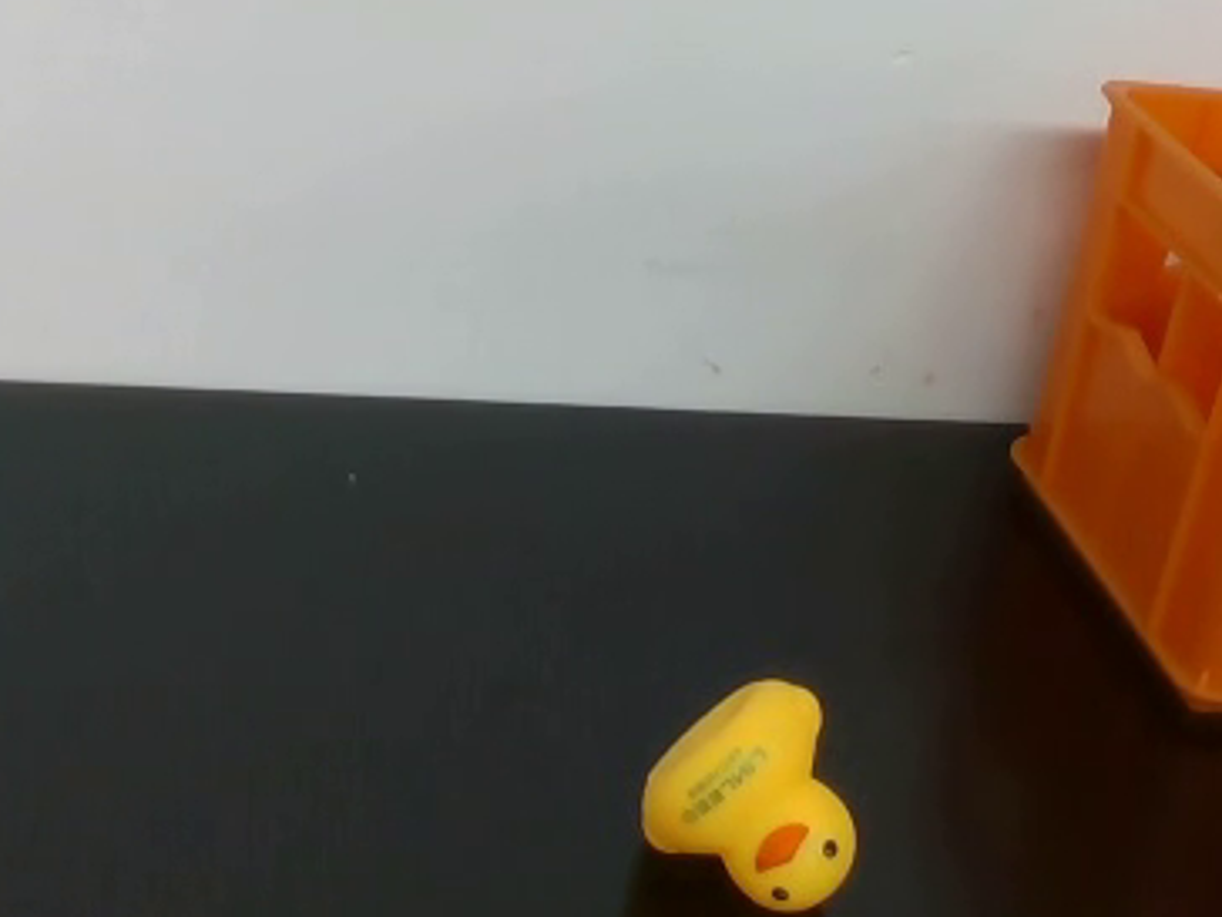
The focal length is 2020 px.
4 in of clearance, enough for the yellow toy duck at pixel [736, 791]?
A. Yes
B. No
A
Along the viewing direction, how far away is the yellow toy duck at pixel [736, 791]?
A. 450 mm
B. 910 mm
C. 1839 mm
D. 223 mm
A
